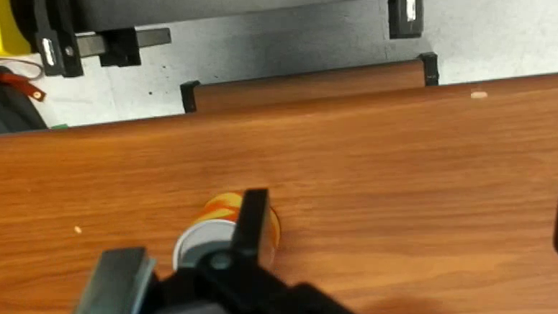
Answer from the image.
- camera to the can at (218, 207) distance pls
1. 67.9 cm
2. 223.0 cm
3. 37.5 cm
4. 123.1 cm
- 3
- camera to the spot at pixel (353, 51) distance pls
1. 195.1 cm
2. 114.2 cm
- 2
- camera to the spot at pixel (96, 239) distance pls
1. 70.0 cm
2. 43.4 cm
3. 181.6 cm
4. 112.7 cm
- 2
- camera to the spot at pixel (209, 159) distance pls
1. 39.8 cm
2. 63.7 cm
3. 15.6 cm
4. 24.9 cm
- 1
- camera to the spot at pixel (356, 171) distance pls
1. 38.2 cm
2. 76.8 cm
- 1
